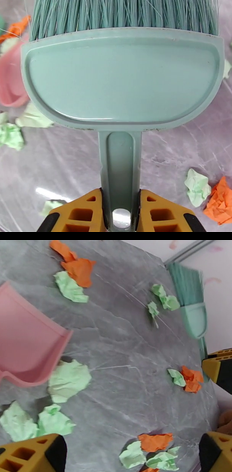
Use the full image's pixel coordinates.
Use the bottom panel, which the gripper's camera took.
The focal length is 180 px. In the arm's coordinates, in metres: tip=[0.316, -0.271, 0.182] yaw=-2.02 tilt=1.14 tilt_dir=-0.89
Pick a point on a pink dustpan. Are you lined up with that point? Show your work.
Pink dustpan: pixel (13, 335)
Going straight down, the gripper lands at: (47, 435)
Offset right in the image ≈ -0.077 m
Offset up in the image ≈ 0.124 m
Image right, in the arm's axes = (cos(yaw), sin(yaw)) = (cos(-2.02), sin(-2.02)) = (-0.434, -0.901)
Image up, in the arm's axes = (-sin(yaw), cos(yaw)) = (0.901, -0.434)
Move = offset right × image right + offset up × image up = -0.077 × (-0.434, -0.901) + 0.124 × (0.901, -0.434) = (0.145, 0.016) m
Goal = tip + move = (0.316, -0.271) + (0.145, 0.016) = (0.461, -0.255) m
Distance to move = √(0.145² + 0.016²) = 0.146 m
Lined up (within 0.02 m)? 0.146 ≥ 0.02, so no
